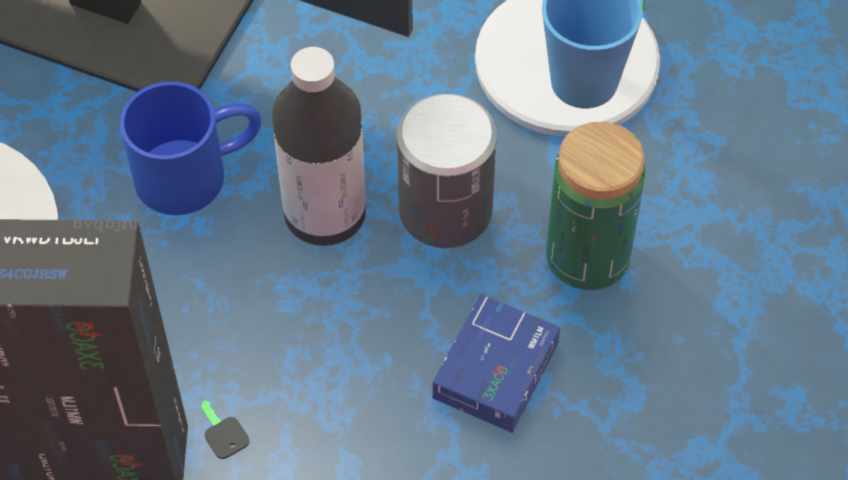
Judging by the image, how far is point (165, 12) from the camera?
158.0 centimetres

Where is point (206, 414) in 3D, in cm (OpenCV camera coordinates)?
(-16.1, 12.9, 139.0)

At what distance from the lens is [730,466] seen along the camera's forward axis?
1.370m

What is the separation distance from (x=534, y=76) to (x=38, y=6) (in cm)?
42.1

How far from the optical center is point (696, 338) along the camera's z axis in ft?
4.678

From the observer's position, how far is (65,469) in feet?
4.297

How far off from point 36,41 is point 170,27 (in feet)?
0.365

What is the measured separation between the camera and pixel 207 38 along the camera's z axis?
5.135ft

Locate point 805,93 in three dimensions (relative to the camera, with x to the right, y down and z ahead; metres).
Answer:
(0.313, -0.120, 1.547)

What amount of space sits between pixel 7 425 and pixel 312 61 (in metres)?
0.327

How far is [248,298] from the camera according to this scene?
1445 millimetres

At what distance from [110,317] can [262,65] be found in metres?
0.480

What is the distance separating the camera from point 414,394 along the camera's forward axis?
1.401 m

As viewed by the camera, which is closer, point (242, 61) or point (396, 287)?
point (396, 287)

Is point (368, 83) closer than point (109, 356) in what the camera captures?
No

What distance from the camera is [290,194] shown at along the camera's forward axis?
1424 millimetres

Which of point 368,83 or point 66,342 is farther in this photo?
point 368,83
